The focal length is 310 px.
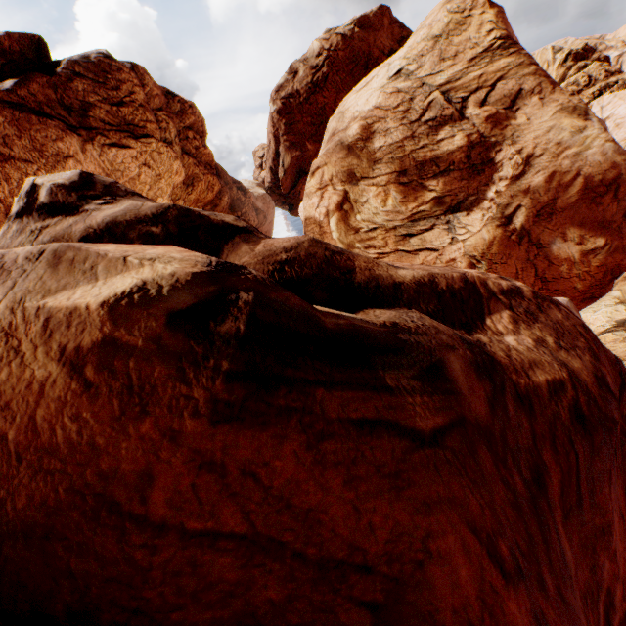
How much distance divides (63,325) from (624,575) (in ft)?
27.7

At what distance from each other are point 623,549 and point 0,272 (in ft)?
30.7

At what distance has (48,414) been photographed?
2.24 meters

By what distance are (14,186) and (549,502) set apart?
2823cm

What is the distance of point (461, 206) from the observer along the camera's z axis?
2416cm

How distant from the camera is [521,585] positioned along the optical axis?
3.00 meters

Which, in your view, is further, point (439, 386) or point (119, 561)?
point (439, 386)

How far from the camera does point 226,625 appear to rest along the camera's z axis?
2201mm

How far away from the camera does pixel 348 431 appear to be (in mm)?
2572

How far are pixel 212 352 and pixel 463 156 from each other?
2658 cm

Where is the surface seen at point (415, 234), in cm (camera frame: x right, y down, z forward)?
(807, -621, 2470)

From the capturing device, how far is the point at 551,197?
69.9ft

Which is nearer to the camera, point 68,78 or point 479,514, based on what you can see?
point 479,514

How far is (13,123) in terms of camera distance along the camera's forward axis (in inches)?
768

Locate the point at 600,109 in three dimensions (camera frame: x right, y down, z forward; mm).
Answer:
(46232, -32843, 50406)

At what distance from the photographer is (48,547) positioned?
2.08 m

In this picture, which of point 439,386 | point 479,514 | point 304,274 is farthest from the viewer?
point 304,274

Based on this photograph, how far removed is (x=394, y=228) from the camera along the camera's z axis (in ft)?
82.9

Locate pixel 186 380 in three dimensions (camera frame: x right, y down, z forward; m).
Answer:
(-0.92, 0.49, 2.28)

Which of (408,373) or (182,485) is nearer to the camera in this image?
(182,485)

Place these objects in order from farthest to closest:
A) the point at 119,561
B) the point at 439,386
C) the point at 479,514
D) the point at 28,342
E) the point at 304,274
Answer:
the point at 304,274, the point at 439,386, the point at 479,514, the point at 28,342, the point at 119,561

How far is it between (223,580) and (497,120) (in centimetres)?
3028

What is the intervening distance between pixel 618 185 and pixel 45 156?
3662 cm
